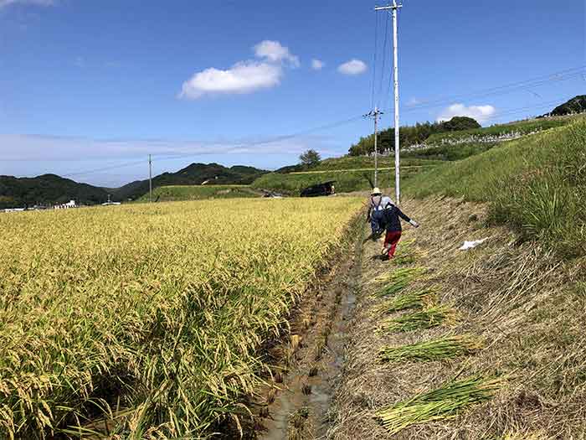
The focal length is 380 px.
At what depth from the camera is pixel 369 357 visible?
165 inches

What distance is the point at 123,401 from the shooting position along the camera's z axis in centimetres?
330

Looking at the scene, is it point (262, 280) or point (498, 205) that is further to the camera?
point (498, 205)

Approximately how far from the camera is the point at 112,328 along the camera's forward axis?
325 centimetres

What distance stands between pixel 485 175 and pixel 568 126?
243 centimetres

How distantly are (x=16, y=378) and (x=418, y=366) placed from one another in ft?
10.9

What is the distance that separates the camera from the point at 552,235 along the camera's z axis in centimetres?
445

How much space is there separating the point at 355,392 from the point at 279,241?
17.0ft

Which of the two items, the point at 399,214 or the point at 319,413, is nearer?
the point at 319,413

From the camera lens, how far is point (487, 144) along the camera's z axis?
65.9 metres

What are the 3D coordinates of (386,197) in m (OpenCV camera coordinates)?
(2.59, -0.63, 10.55)

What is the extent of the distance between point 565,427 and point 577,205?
10.2ft

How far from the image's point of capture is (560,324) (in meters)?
3.24

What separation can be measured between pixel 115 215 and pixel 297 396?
17.5m

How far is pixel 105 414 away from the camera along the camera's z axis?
111 inches

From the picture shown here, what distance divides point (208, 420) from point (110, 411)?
731 millimetres

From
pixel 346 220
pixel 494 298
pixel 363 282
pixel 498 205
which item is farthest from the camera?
pixel 346 220

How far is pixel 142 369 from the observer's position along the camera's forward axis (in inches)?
130

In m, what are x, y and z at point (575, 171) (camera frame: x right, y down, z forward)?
(4.10, -0.70, 5.51)

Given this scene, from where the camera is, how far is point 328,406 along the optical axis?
3.64 metres

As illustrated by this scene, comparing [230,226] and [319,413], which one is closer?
[319,413]

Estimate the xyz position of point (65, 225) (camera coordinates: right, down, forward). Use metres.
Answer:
(-7.28, 0.19, 12.15)

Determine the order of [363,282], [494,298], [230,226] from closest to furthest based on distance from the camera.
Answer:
[494,298] < [363,282] < [230,226]
